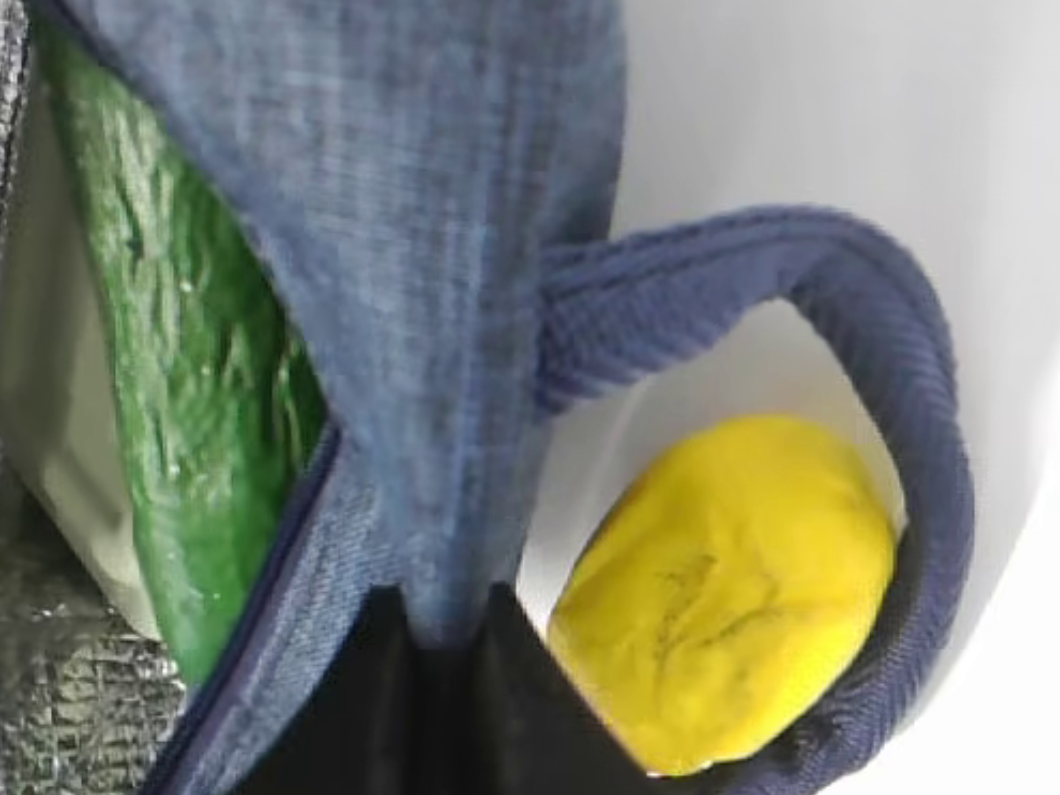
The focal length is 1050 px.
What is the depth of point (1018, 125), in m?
0.16
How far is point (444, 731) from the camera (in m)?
0.11
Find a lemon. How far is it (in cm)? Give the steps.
Position in the image: (720, 601)
Endpoints: (631, 490), (827, 687)
Span in the image = √((827 - 631)² + (687 - 490)²) = 278 px
Actual span ≈ 4.2 cm
Depth = focal length × actual span / span in the image = 1050 × 4.2 / 278 = 15.9 cm
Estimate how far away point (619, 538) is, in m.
0.17
